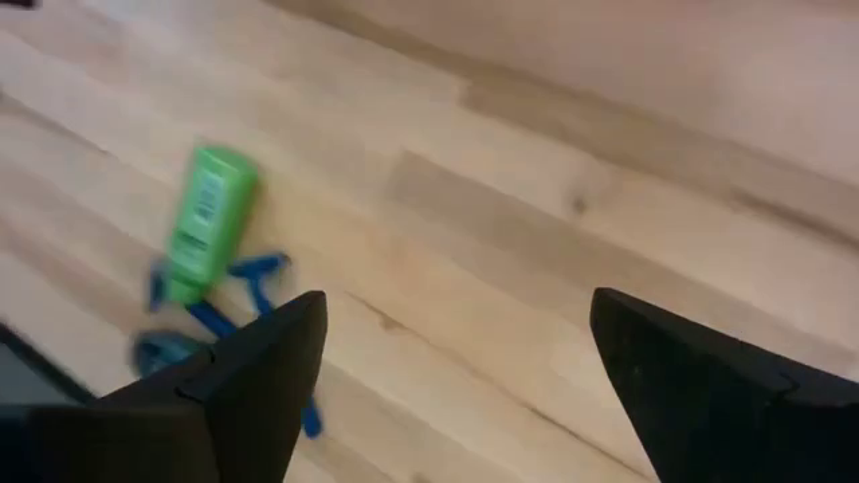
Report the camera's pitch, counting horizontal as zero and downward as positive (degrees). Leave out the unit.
69
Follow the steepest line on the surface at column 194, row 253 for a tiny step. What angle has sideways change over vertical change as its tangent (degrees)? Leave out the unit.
75
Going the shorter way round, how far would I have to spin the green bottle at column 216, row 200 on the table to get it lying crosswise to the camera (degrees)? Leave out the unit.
67
